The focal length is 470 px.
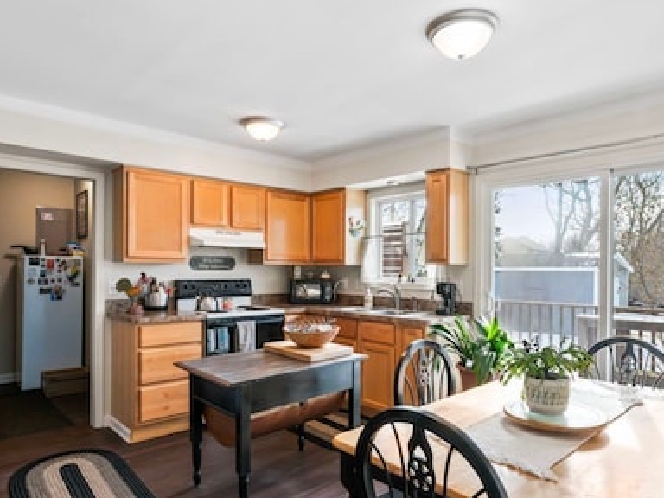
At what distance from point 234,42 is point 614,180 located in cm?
274

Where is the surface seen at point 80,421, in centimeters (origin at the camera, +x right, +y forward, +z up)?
(-220, 413, -151)

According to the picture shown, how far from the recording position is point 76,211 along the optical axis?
583 centimetres

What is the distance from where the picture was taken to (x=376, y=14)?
7.17ft

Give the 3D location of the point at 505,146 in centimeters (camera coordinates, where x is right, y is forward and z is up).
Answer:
(142, 390, 83)

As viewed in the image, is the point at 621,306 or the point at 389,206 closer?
the point at 621,306

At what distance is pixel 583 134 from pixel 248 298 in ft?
11.0

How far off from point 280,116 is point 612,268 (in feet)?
8.77

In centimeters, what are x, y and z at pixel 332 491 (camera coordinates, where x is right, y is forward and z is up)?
(1, 277, -145)

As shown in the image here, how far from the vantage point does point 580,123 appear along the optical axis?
3.44m

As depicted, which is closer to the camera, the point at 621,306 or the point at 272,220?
the point at 621,306

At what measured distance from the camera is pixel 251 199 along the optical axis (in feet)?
15.5

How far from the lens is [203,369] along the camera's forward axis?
2.56m

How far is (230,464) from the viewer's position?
10.4 ft

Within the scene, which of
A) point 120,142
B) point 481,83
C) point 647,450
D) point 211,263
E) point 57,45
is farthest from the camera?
point 211,263

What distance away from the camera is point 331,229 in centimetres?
500

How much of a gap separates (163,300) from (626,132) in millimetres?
3755

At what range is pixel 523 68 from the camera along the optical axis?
273 centimetres

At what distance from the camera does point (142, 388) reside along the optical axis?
11.7ft

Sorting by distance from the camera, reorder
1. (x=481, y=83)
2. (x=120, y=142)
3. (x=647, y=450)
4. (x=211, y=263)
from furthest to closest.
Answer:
1. (x=211, y=263)
2. (x=120, y=142)
3. (x=481, y=83)
4. (x=647, y=450)

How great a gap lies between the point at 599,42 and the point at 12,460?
4387 millimetres

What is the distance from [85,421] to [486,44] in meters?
4.24

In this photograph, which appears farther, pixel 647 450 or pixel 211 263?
pixel 211 263
